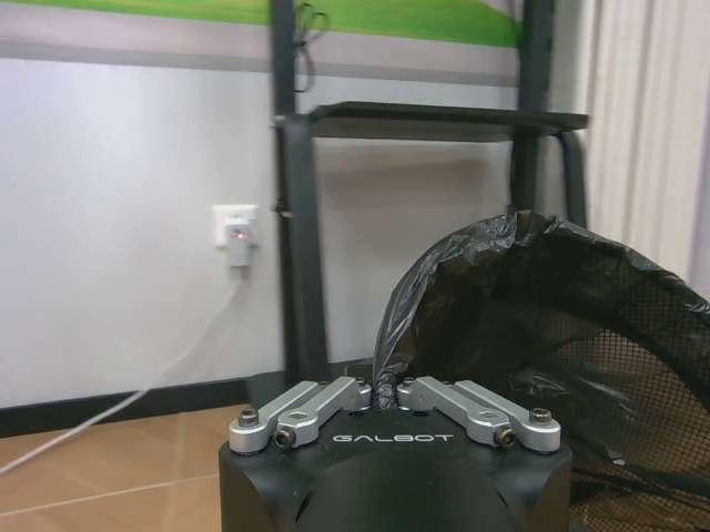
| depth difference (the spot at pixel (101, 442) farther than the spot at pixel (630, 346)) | 56.2 cm |
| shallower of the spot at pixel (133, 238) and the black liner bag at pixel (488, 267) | The black liner bag at pixel (488, 267) |
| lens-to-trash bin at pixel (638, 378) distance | 24.8 cm |
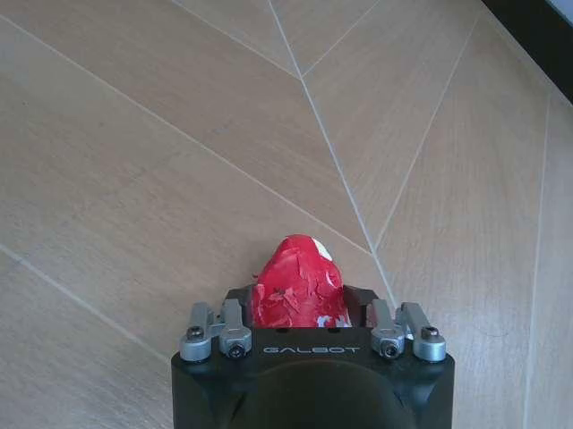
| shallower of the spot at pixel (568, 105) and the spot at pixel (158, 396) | The spot at pixel (158, 396) |
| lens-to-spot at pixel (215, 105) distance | 29.8 cm |
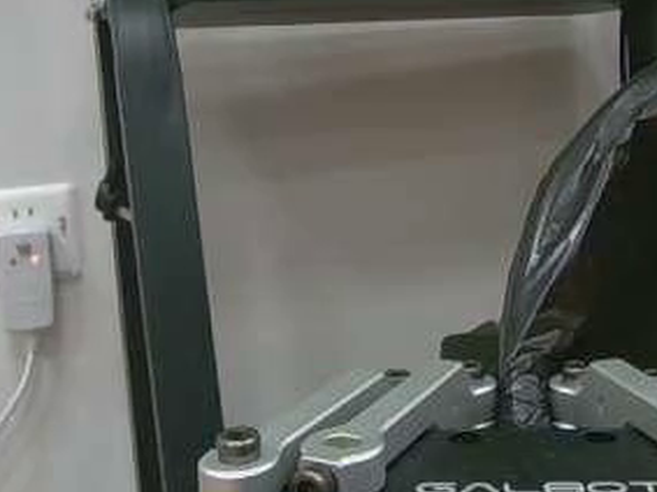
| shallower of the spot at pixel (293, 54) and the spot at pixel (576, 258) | The spot at pixel (576, 258) |
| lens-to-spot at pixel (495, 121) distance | 96.8 cm |
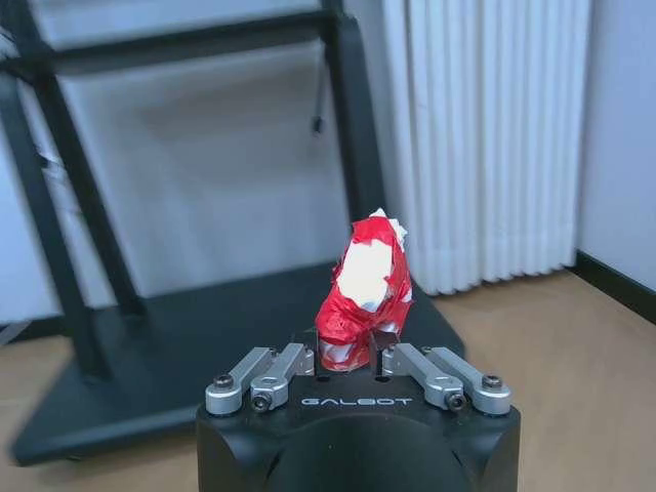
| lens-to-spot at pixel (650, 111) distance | 65.7 cm |
